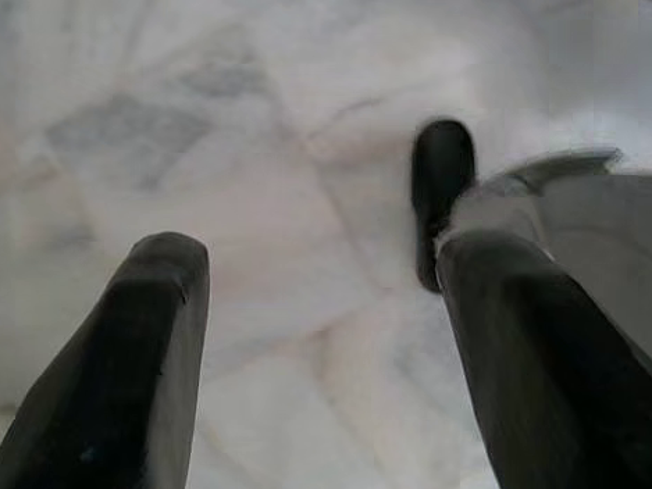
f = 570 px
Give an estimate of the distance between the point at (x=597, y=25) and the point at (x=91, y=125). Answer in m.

I get 0.555 m.

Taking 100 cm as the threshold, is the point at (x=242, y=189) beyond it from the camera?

No

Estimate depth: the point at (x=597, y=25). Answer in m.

0.592 m from the camera.

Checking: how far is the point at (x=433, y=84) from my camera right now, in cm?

60.9 cm.

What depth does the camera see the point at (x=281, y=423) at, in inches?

I'd say 26.8 in.

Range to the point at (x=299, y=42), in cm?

Estimated at 60.5 cm.

